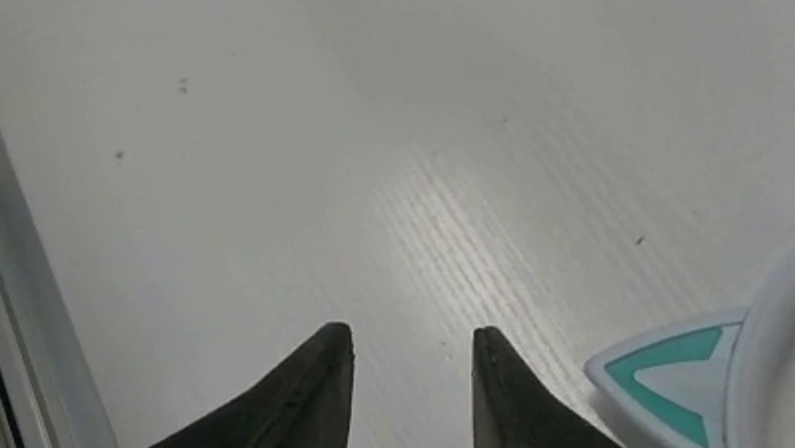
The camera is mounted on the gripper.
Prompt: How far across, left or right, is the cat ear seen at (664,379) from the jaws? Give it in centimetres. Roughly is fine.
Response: Right by 7 centimetres.

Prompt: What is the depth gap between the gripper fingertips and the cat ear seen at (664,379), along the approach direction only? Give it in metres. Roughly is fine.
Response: Approx. 0.04 metres.

